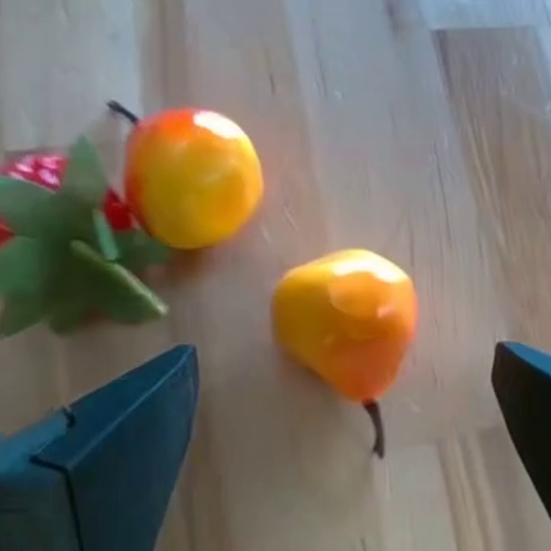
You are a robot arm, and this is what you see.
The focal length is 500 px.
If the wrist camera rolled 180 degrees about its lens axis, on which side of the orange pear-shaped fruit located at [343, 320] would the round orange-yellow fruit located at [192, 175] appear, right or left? right
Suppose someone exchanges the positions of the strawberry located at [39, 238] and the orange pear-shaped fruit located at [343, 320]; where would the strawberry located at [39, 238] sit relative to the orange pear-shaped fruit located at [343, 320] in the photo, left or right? right
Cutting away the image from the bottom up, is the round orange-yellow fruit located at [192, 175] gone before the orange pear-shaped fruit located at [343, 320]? no
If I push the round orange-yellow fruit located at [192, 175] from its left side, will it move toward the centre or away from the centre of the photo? toward the centre
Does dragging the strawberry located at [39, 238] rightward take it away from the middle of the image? no
